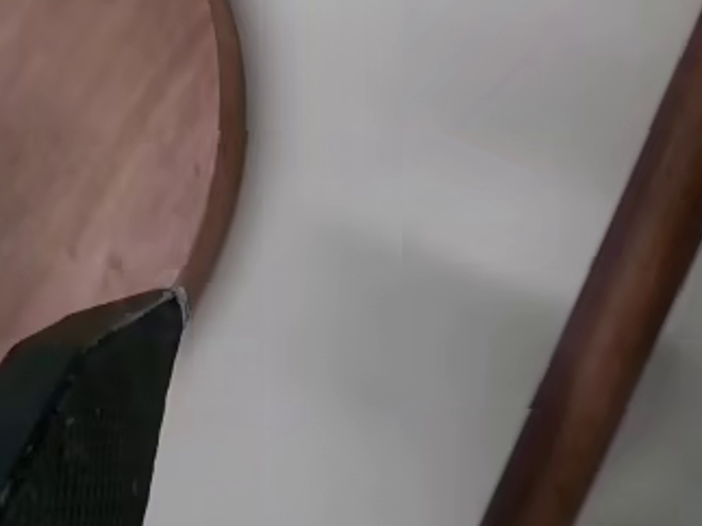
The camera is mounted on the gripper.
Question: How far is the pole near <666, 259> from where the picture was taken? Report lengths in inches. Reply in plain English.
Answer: Seen from the camera, the pole near <666, 259> lies at a depth of 4.2 in.

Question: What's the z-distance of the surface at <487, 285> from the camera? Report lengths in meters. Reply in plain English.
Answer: Looking through the camera, the surface at <487, 285> is about 0.156 m away.

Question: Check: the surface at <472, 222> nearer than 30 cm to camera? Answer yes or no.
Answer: Yes

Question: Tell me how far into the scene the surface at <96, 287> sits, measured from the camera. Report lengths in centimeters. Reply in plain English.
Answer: The surface at <96, 287> appears at a camera distance of 17.2 cm.

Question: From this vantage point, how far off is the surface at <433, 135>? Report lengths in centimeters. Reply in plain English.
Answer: The distance between the lens and the surface at <433, 135> is 16.5 cm.

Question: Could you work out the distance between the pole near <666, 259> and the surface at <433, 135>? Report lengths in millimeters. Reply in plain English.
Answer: A string stretched from the pole near <666, 259> to the surface at <433, 135> would measure 66 mm.

